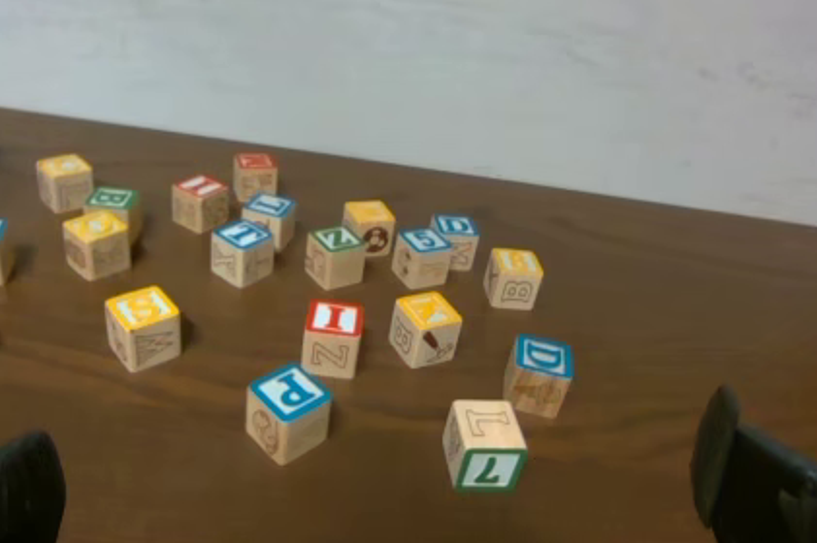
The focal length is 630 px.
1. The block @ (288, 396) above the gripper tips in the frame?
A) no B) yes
B
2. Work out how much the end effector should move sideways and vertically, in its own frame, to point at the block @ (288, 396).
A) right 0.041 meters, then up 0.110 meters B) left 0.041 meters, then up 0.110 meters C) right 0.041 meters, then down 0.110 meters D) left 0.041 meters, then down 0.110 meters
D
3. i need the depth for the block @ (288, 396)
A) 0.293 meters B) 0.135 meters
A
